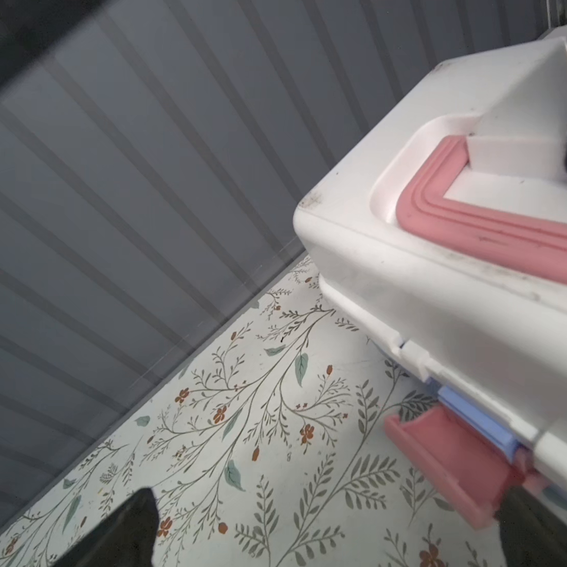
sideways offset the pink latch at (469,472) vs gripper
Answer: 56 millimeters to the right
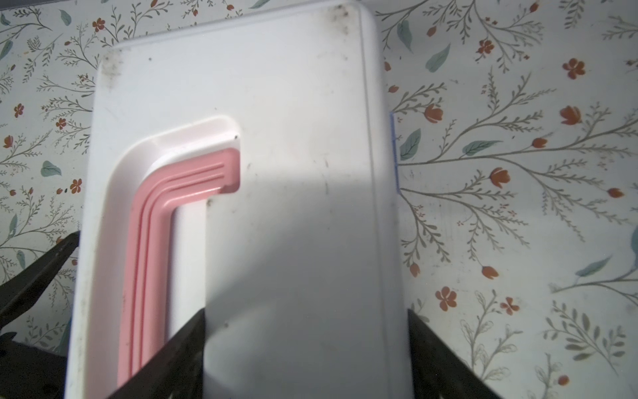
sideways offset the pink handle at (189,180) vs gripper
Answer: 51 millimeters to the left
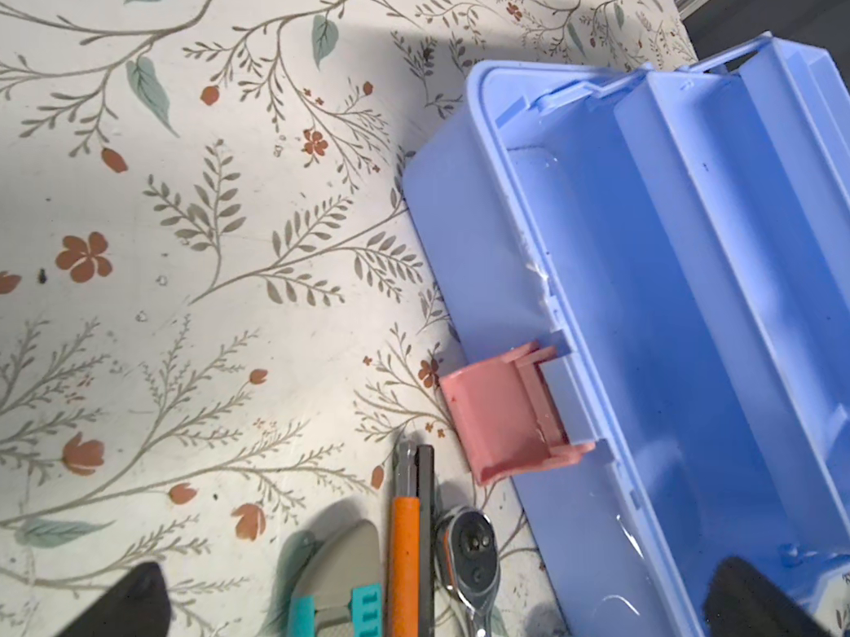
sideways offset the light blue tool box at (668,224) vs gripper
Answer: 115 millimeters to the right
